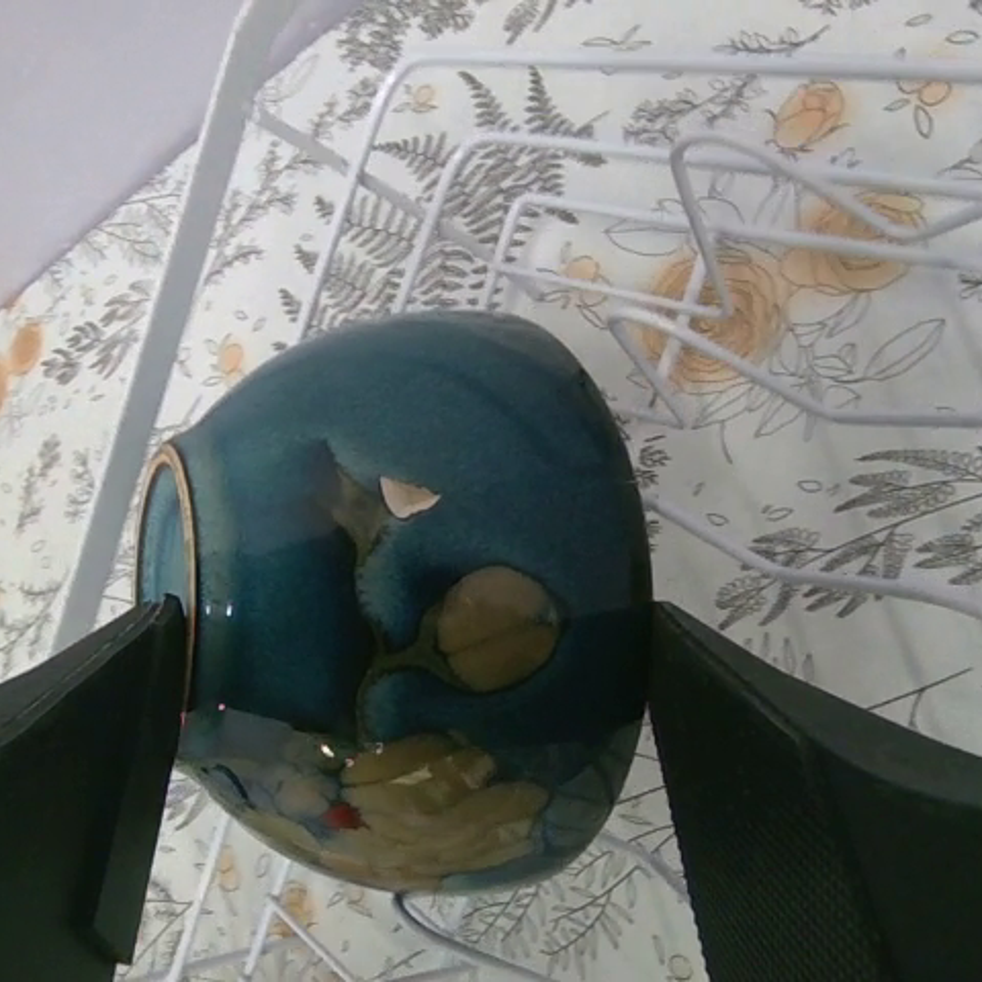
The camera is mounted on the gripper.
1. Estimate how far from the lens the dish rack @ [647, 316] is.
25.0 cm or so.
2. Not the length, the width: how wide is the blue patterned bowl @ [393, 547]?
Around 7.0 cm across.
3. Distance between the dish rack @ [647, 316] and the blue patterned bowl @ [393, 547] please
Straight line: 15.4 cm.
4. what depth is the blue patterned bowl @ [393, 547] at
Its depth is about 12.5 cm.
